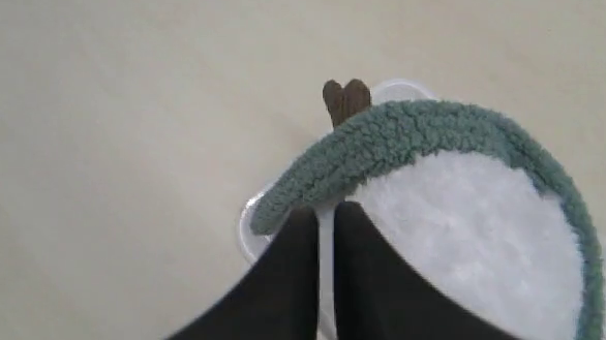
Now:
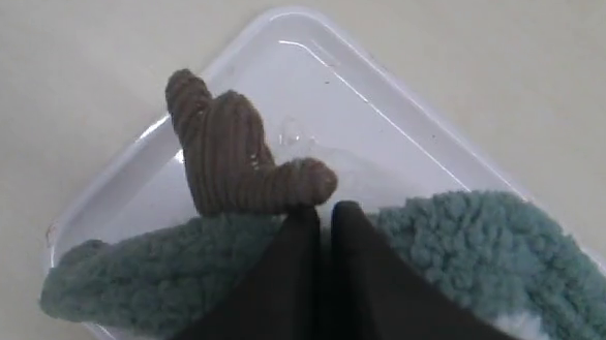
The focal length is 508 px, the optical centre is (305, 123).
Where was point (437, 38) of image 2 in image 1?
[516, 102]
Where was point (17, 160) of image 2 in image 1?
[232, 165]
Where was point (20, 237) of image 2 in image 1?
[230, 211]
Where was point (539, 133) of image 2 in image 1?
[600, 173]
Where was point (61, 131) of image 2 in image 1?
[259, 150]
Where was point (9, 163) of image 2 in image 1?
[228, 167]
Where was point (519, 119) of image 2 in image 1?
[583, 161]
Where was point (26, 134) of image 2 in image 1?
[239, 150]
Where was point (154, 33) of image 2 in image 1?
[318, 93]
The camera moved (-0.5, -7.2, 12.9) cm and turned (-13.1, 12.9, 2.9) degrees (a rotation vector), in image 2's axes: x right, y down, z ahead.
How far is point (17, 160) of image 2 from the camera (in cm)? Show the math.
Match in image 1: (232, 165)
Lens distortion: small
Without the rotation = (232, 165) rotated by (13.1, -12.9, -2.9) degrees = (107, 54)
Disparity in y = 54 - 160 = -106 px
Pixels from centre = 54 - 123 = -69 px
Depth = (focal length * move down - pixels from centre * move ahead) / disparity = (508 * (-7.2) - (-69) * 12.9) / (-106) = (-3657.6 - (-890.1)) / (-106) = -2767.5 / (-106) = 26.1 cm
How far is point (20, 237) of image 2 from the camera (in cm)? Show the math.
Match in image 1: (230, 211)
Lens distortion: small
Without the rotation = (230, 211) rotated by (13.1, -12.9, -2.9) degrees = (110, 102)
Disparity in y = 102 - 237 = -135 px
Pixels from centre = 102 - 123 = -21 px
Depth = (focal length * move down - pixels from centre * move ahead) / disparity = (508 * (-7.2) - (-21) * 12.9) / (-135) = (-3657.6 - (-270.9)) / (-135) = -3386.7 / (-135) = 25.1 cm
